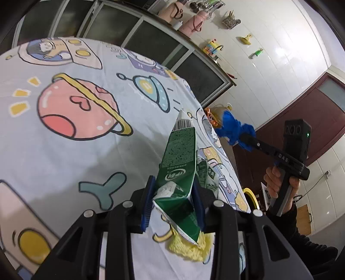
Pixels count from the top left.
how far apart the cartoon tablecloth at [65, 151] and the yellow cloth at [190, 248]
Measure in m. Number only. Answer: 0.22
Determine whether the yellow cloth at [190, 248] or the surface at [234, 54] is closer to the camera. Answer: yellow cloth at [190, 248]
What's the camera's distance to the cartoon tablecloth at [65, 151] in m? Number only. Answer: 0.13
Say whether the surface at [175, 126] sits closer to the lens than the surface at [260, 109] does. Reply YES or NO. Answer: YES
